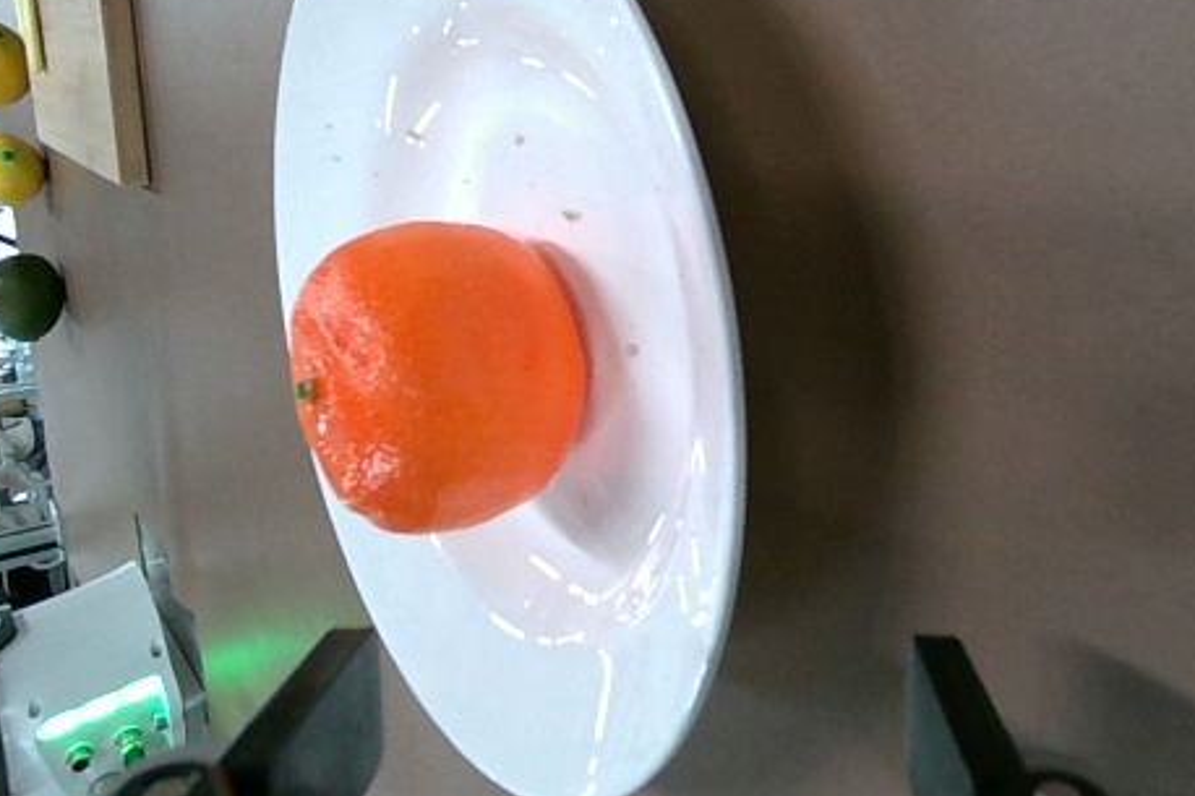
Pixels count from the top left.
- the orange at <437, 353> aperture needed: 66mm
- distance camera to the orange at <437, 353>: 217mm
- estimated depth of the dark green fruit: 945mm
